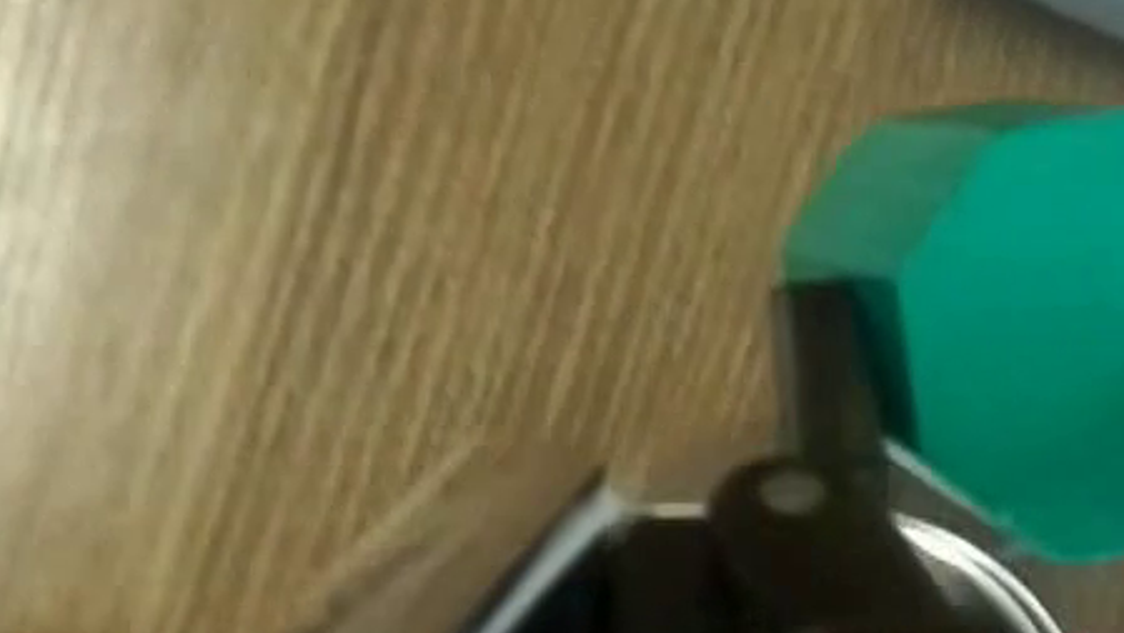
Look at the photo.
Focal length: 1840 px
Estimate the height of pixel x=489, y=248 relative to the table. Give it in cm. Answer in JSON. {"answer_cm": 0.0}
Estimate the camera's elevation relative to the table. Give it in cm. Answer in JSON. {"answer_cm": 28.8}
